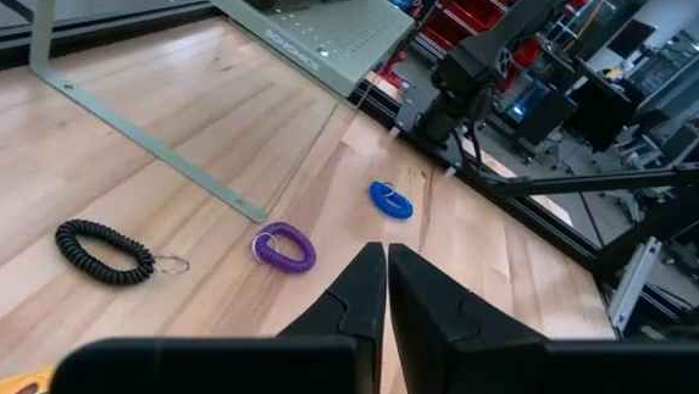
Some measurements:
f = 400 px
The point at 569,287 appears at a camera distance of 57.5 centimeters.
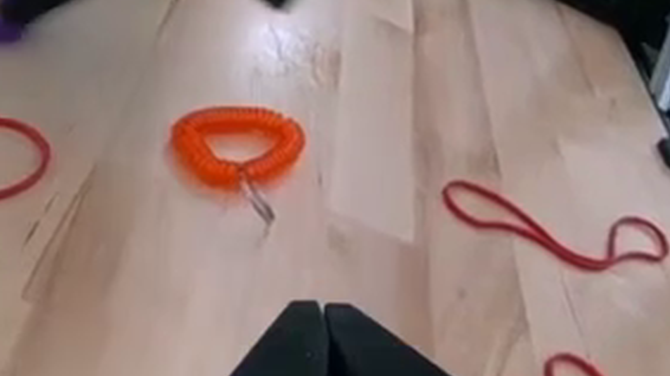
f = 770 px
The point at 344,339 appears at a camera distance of 9.1 centimeters.
